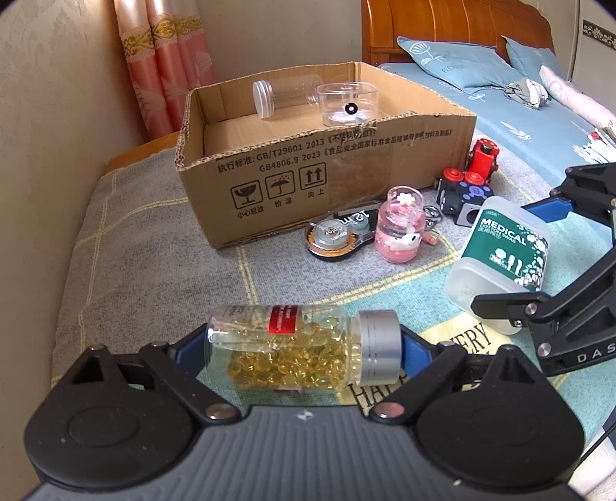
> Give me the depth of pixel (421, 207). Give it in inches.
About 7in.
> depth of pixel (259, 254)
Give it in inches.
About 8in.
> distance camera pixel (305, 179)
Give it in inches.
About 8in.
> How far away from the viewer does pixel (402, 254) sit (inches)?
About 8in.
> 6.7in: is pixel (117, 164) farther than that from the camera?
Yes.
> I want to know how far pixel (500, 121) is from the camera. Give it in inches.
About 25in.
> More than 5in between the camera and pixel (370, 157)?
Yes.
